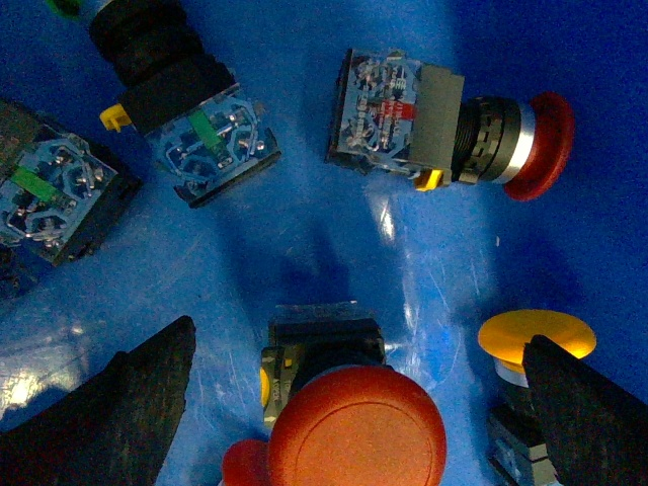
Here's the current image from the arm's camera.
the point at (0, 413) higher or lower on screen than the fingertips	lower
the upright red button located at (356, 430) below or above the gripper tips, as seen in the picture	below
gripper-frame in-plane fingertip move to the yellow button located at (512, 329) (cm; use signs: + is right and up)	(6.0, -3.0)
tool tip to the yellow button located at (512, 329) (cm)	7.6
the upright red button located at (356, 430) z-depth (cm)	7.9
